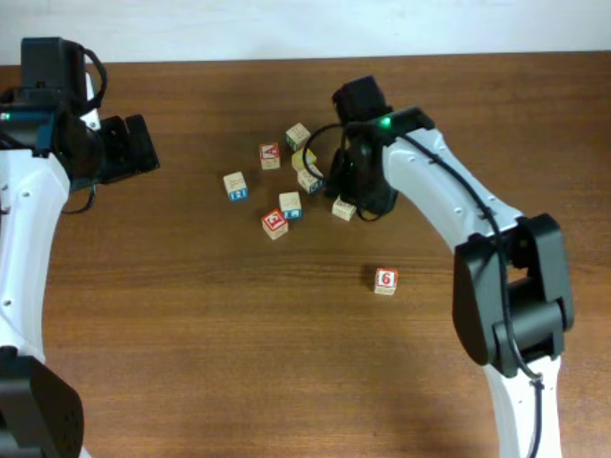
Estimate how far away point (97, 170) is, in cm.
68.3
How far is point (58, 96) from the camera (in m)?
0.588
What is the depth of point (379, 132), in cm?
69.7
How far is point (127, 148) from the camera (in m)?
0.713
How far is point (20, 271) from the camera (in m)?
0.466
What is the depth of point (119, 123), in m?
0.712
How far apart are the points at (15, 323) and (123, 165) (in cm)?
30.5
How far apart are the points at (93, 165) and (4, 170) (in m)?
0.158
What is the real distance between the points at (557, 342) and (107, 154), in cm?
50.1
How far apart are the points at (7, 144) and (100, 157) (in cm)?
15.6
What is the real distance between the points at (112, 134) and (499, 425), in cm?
52.7
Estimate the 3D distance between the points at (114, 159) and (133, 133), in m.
0.042
